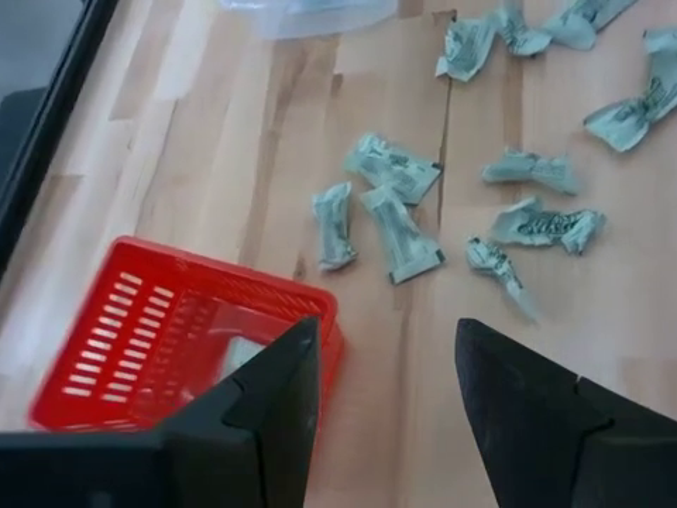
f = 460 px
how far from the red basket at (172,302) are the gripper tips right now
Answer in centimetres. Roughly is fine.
22 centimetres
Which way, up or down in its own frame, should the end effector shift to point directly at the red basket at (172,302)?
down
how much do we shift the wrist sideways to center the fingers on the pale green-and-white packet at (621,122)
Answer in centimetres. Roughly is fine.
13 centimetres to the right
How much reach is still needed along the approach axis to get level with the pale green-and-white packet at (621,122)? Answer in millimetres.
155 millimetres
